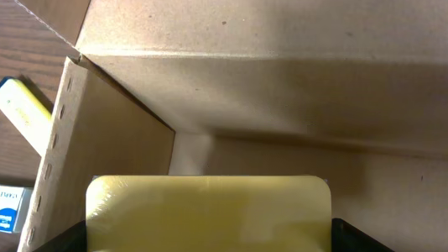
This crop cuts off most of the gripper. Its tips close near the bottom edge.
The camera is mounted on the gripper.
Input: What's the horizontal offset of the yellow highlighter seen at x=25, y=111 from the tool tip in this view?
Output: 13.8 cm left
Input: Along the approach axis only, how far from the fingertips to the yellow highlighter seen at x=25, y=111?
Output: 12.3 cm
